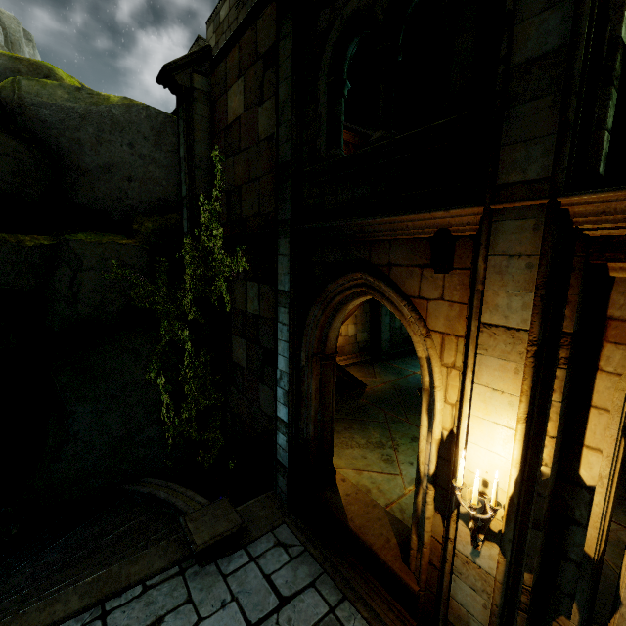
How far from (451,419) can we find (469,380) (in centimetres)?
70

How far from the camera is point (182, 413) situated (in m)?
8.70

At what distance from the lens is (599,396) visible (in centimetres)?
278

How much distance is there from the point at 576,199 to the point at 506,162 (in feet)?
2.22

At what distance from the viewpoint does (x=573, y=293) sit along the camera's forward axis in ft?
8.74

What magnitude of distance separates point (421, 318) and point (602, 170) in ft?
6.68

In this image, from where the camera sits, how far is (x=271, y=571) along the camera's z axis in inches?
201

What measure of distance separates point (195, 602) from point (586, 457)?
5479 mm

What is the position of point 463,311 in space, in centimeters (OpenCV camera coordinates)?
(164, -2, 342)

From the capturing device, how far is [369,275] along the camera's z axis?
433 cm

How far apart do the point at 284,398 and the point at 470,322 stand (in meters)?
3.97

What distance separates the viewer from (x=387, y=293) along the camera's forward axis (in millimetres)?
4184

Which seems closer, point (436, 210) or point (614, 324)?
point (614, 324)

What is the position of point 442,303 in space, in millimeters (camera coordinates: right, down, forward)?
(1494, -107, 3607)

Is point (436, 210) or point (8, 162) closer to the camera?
point (436, 210)

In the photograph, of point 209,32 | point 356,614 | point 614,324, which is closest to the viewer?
point 614,324

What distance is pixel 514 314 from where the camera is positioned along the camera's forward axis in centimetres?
287

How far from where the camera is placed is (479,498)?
321cm

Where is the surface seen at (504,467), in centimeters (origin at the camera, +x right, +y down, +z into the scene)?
(186, 150, 305)

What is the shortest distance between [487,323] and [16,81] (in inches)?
523

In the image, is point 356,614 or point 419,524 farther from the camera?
point 356,614

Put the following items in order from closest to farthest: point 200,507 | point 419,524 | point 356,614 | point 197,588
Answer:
point 419,524 → point 356,614 → point 197,588 → point 200,507

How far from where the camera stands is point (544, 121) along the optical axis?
2.58 m
